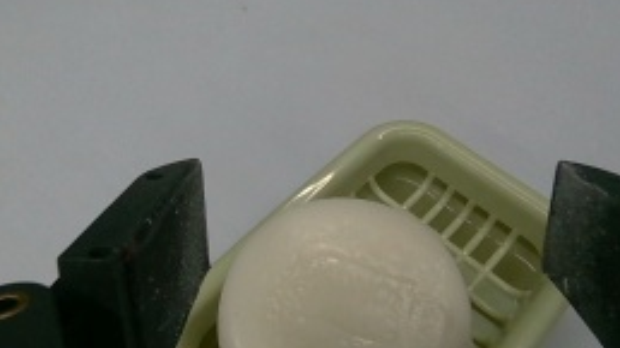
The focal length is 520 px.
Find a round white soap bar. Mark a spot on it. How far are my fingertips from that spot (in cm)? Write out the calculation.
Where the fingertips would meet: at (374, 207), depth ≈ 11.2 cm
Round white soap bar: at (347, 315), depth ≈ 12.7 cm
Forward = object depth - fingertip depth = 12.7 - 11.2 = 1.5 cm
Right of the fingertips ≈ -0.5 cm
Down from the fingertips ≈ 2.7 cm
Straight-line distance = sqrt(forward^2 + right^2 + down^2) = sqrt(1.5^2 + (-0.5)^2 + 2.7^2) = 3.1 cm
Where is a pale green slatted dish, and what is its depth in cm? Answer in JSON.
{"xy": [407, 169], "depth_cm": 19.1}
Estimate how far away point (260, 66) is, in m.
0.252
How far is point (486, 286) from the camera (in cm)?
16.8
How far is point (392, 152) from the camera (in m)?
0.187
